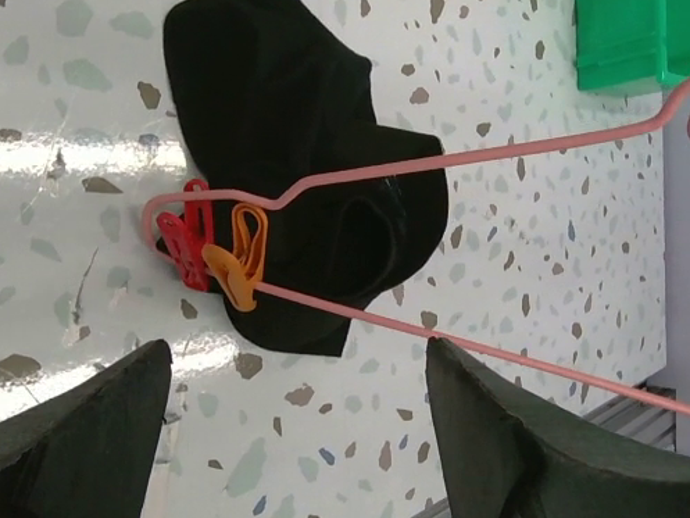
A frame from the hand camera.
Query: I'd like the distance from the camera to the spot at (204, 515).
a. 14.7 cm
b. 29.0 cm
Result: b. 29.0 cm
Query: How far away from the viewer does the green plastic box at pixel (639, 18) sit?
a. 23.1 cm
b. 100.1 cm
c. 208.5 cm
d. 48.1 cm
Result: d. 48.1 cm
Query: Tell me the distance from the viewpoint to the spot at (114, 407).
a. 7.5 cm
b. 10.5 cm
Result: b. 10.5 cm
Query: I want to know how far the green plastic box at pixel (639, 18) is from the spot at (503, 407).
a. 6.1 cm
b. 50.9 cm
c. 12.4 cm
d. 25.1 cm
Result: b. 50.9 cm
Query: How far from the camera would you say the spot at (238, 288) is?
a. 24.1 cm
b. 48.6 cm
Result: a. 24.1 cm
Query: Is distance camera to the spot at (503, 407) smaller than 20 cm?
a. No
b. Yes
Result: b. Yes
